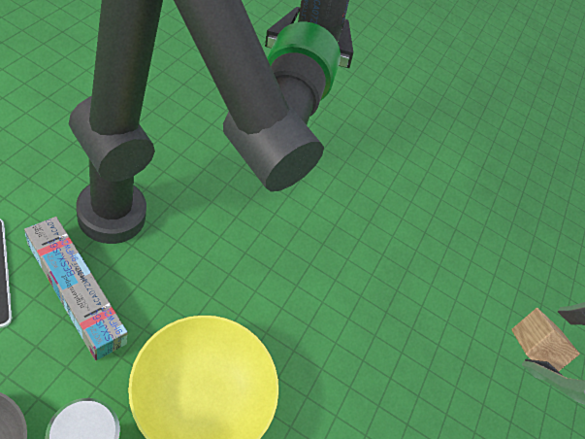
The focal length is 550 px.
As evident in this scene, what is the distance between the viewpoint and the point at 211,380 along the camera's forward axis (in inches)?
27.43

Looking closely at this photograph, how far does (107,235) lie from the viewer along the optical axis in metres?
0.745

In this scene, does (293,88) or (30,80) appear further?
(30,80)

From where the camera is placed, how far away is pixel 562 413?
809 mm

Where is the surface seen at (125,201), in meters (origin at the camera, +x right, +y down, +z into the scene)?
(-0.221, -0.024, 0.730)

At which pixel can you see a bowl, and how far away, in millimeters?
[203, 387], 689 millimeters

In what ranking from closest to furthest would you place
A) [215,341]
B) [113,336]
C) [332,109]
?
[113,336], [215,341], [332,109]

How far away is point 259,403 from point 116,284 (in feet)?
0.812

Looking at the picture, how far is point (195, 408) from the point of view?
2.206ft

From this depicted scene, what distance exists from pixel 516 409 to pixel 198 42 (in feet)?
2.187

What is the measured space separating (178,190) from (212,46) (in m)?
0.397

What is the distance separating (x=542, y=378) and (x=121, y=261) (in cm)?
54.0

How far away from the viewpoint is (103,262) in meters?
0.750

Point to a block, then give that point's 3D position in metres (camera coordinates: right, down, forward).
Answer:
(544, 340), at (0.268, 0.128, 0.583)

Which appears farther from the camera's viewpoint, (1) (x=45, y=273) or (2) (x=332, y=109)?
(2) (x=332, y=109)

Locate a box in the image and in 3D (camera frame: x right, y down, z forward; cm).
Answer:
(76, 287), at (-26.6, 8.4, 67.9)

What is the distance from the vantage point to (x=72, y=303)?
667mm

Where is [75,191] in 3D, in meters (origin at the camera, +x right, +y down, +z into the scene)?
(-0.315, -0.040, 0.799)

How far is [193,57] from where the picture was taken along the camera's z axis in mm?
1020

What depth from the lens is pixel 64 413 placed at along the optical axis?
0.524m
